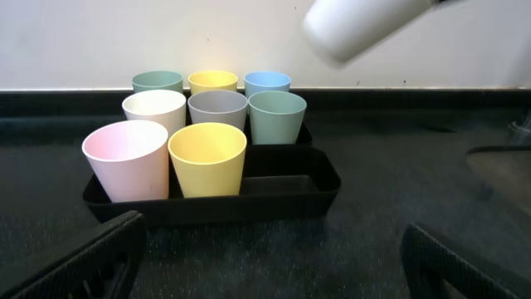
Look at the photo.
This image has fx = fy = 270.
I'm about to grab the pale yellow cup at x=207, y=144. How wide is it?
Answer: approximately 0.064 meters
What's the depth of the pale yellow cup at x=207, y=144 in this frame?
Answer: approximately 0.293 meters
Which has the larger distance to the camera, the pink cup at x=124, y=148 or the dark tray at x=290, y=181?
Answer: the dark tray
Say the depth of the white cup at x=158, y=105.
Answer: approximately 0.354 meters
